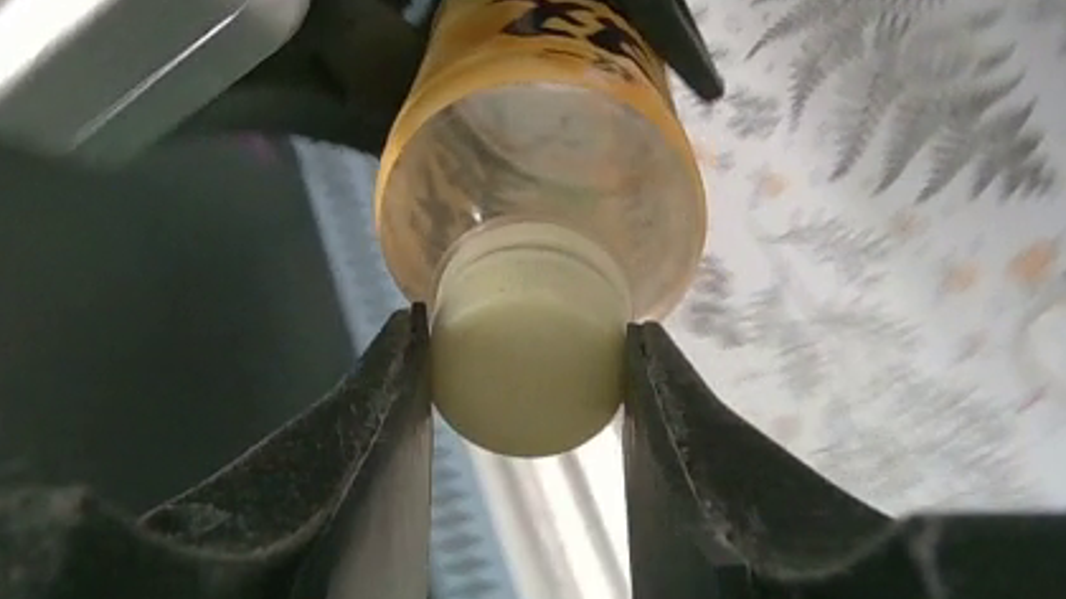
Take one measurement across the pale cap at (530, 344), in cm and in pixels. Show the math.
Physical span ≈ 3.5 cm
Opposite edges: (530, 222), (530, 458)
Span in the image = 458 - 222 = 236 px
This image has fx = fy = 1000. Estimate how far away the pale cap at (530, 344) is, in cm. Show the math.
Depth = focal length × physical span / span in the image = 1000 × 3.5 / 236 = 14.8 cm
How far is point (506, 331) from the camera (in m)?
0.137
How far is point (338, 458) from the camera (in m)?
0.089
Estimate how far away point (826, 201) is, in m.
0.438
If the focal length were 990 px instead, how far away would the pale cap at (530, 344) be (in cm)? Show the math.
Depth = focal length × physical span / span in the image = 990 × 3.5 / 236 = 14.7 cm
